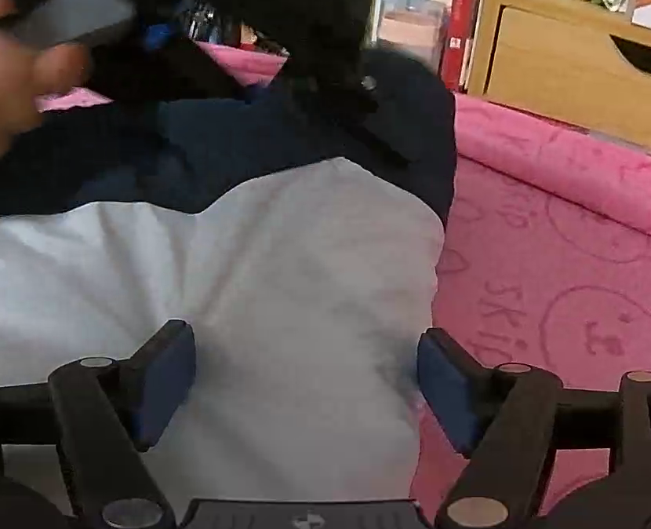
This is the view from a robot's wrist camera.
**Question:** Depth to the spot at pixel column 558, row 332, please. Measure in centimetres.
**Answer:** The spot at pixel column 558, row 332 sits about 21.4 centimetres away.

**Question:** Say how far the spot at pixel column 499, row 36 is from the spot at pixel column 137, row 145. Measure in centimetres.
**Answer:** Around 28.0 centimetres.

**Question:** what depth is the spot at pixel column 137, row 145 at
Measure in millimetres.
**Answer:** Close to 186 millimetres.

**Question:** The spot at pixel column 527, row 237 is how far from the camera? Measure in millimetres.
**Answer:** Its depth is about 266 millimetres.

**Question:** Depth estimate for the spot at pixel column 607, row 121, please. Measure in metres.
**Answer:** I'd say 0.359 metres.

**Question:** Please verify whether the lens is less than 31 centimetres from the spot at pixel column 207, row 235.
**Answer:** Yes.

